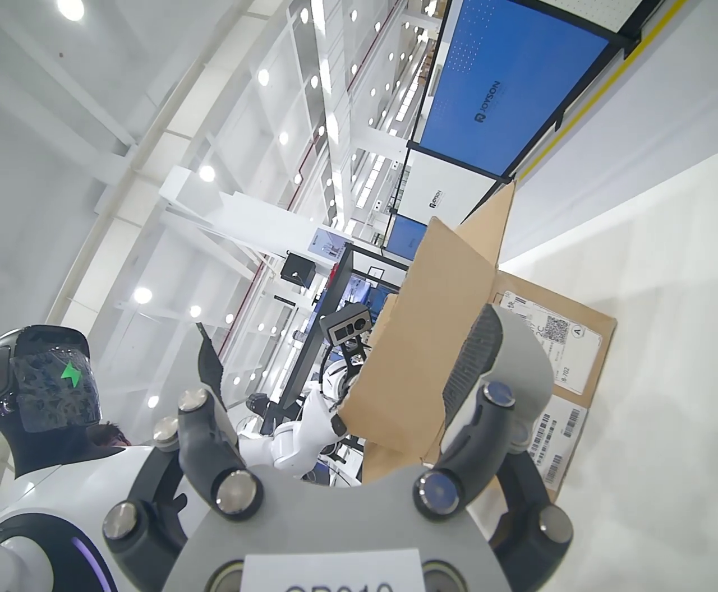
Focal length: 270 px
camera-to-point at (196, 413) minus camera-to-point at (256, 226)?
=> -397.3 cm.
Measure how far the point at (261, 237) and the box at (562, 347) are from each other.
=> 415.2 cm.
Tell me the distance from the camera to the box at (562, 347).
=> 32.1 cm.
